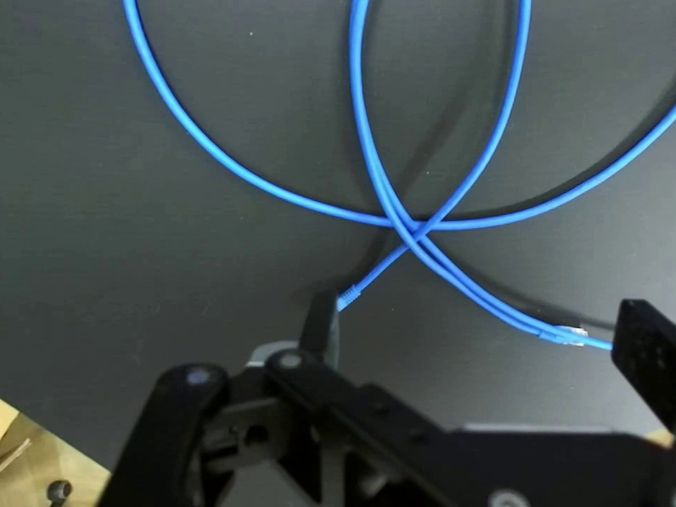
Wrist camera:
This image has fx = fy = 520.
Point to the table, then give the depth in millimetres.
(141, 296), 383 millimetres

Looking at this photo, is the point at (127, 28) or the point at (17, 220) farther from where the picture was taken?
point at (17, 220)

